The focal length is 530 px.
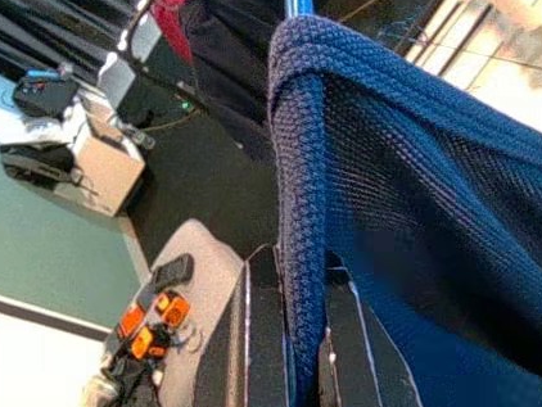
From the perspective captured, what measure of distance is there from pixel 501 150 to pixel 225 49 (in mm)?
1087

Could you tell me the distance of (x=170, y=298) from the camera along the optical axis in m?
1.358

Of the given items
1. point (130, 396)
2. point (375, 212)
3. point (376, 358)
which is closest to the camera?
point (376, 358)

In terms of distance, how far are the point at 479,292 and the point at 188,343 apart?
49.12 inches

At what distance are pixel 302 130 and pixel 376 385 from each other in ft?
0.123

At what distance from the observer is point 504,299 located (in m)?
0.107

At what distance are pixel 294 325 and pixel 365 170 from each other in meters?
0.032

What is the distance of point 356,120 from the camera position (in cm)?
8.8

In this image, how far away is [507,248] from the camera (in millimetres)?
102

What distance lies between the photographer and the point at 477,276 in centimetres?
10.6

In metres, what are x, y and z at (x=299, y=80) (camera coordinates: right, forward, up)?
(0.004, 0.080, 0.019)

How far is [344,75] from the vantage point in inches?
3.22

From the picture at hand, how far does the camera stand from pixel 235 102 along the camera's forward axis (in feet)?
3.748

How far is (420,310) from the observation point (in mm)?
110

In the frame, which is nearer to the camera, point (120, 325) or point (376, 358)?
point (376, 358)

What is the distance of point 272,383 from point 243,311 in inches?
0.55

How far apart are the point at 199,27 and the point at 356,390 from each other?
1136 millimetres

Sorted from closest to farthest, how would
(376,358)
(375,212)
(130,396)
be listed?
(376,358) → (375,212) → (130,396)

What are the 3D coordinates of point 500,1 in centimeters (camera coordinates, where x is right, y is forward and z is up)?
(53.9, 122.5, 47.5)

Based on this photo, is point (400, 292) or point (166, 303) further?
point (166, 303)

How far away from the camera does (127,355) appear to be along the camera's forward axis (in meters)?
1.371

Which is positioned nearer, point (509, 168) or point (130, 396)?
point (509, 168)

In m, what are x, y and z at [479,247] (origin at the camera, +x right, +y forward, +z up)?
(0.040, 0.102, -0.008)
